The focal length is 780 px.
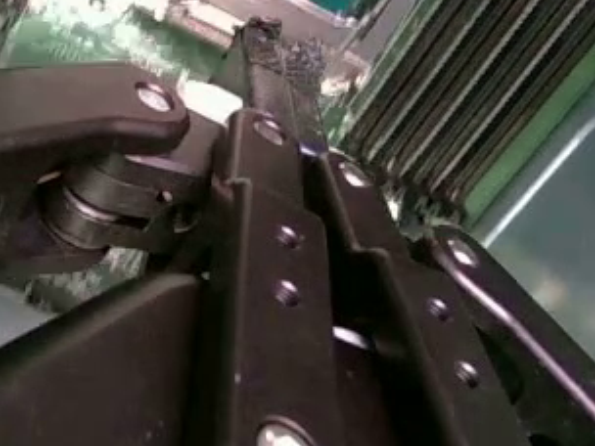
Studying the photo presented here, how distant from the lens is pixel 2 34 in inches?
6.84

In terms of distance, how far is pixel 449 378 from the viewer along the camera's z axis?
0.086 meters

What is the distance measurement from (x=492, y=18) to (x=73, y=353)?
14.7cm

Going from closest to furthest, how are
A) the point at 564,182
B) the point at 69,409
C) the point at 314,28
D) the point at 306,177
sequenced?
the point at 69,409
the point at 306,177
the point at 314,28
the point at 564,182

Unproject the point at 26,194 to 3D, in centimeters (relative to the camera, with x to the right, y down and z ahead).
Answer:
(-3.5, -0.4, 9.9)

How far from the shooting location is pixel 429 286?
0.103 meters

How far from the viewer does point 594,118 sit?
20.1cm

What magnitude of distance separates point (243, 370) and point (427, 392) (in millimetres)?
23

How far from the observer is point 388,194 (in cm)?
20.3

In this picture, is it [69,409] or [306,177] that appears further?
[306,177]

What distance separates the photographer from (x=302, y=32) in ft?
0.597

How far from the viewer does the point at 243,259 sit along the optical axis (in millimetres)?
86

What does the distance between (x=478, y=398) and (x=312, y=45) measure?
0.093 metres

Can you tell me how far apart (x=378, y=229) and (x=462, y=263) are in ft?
0.048

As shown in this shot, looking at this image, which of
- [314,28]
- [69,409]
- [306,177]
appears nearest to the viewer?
[69,409]

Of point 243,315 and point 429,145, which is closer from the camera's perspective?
point 243,315

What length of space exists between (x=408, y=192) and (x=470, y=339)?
112 millimetres

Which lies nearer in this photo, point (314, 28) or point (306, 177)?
point (306, 177)

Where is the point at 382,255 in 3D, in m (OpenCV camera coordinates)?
(0.011, 0.004, 0.105)

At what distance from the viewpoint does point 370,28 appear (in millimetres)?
185

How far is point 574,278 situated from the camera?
18.8cm

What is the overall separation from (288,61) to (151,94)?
0.049 m

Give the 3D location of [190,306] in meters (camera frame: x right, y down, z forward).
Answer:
(-0.012, 0.009, 0.085)
